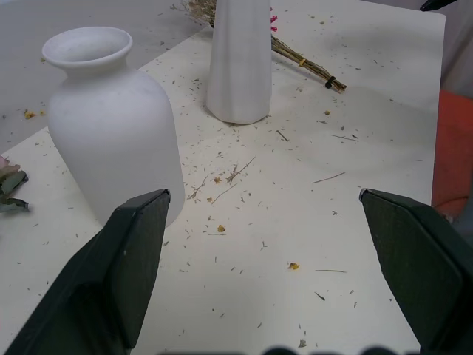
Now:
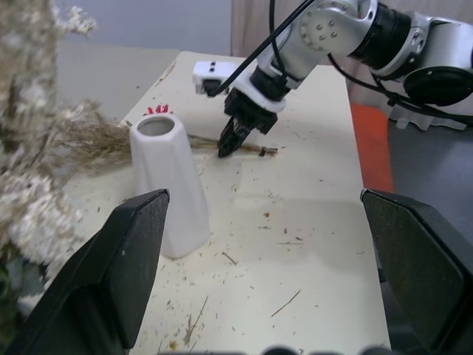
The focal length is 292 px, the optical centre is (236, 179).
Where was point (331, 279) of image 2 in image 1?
[379, 171]
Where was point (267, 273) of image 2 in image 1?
[316, 153]
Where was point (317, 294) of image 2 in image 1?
[361, 178]
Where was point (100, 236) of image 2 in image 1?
on the gripper
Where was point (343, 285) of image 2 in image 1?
[390, 178]
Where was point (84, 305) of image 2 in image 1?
on the gripper
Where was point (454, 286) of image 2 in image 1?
on the gripper
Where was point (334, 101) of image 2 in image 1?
[424, 42]
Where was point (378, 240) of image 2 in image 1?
on the gripper
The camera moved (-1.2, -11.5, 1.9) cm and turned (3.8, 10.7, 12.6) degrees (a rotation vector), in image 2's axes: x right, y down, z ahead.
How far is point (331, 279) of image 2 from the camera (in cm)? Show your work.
In image 1: (379, 171)
Lens distortion: small
Without the rotation = (379, 171) rotated by (-3.8, -10.7, -12.6) degrees = (314, 167)
Parallax in y = 167 - 279 = -112 px
Pixels from centre = 167 - 179 = -12 px
Depth = (focal length × move down - pixels from centre × move ahead) / parallax = (292 × (-11.5) - (-12) × 1.9) / (-112) = (-3358 - (-22.8)) / (-112) = -3335.2 / (-112) = 29.8 cm
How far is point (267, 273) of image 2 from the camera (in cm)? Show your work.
In image 1: (316, 153)
Lens distortion: small
Without the rotation = (316, 153) rotated by (-3.8, -10.7, -12.6) degrees = (255, 162)
Parallax in y = 162 - 273 = -111 px
Pixels from centre = 162 - 179 = -17 px
Depth = (focal length × move down - pixels from centre × move ahead) / parallax = (292 × (-11.5) - (-17) × 1.9) / (-111) = (-3358 - (-32.3)) / (-111) = -3325.7 / (-111) = 30.0 cm
